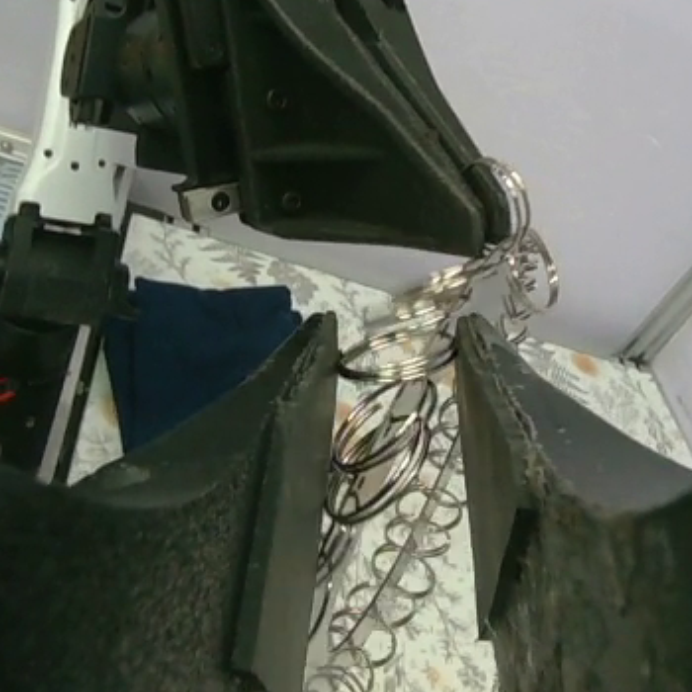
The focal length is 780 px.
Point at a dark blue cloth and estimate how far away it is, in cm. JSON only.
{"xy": [194, 343], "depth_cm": 65.3}
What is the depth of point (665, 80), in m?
0.86
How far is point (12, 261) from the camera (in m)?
0.48
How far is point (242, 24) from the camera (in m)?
0.21
